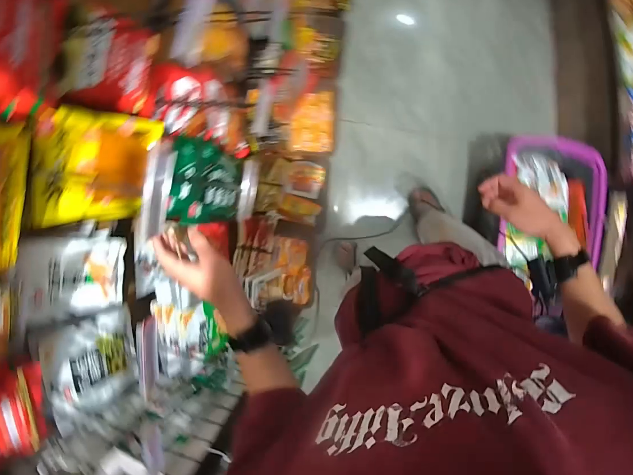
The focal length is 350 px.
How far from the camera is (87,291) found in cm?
49.7

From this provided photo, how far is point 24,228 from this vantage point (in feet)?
1.161

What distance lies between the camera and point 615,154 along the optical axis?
82.6 centimetres

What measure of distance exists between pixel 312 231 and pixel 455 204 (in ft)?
1.944

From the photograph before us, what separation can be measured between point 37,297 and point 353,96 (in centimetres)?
134.3

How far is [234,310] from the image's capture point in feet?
1.496

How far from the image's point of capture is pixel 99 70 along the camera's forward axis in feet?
1.420

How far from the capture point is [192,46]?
1.046 feet

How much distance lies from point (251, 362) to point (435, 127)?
1.264 meters

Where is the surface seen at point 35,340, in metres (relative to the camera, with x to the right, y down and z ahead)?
(-0.399, 0.162, 0.371)

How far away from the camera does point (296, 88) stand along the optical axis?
102.7 cm

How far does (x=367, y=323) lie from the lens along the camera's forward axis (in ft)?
1.840

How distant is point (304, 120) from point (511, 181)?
2.941 ft

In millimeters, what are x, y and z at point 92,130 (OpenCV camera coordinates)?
(-336, -151, 431)

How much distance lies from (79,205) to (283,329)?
0.359m

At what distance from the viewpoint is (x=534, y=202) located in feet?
1.486

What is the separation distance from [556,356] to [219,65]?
32.59 inches

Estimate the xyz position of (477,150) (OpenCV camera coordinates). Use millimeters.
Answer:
(674, -349, 1328)
